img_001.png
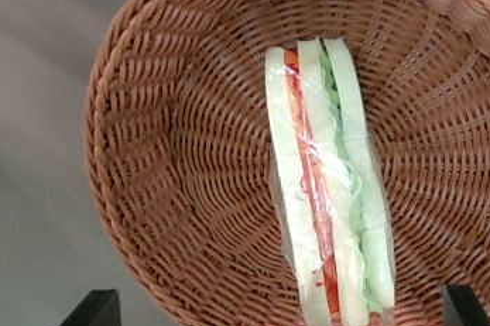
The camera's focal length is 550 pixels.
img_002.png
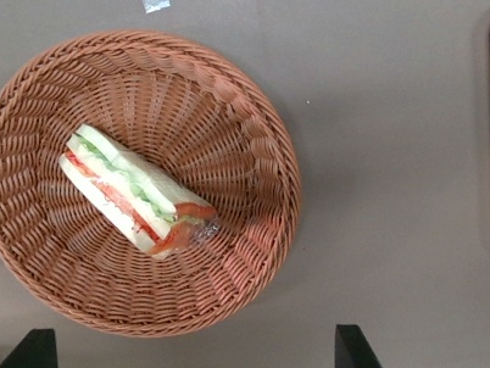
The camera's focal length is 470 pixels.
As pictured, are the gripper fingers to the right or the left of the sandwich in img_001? left
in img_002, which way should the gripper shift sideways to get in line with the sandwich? left
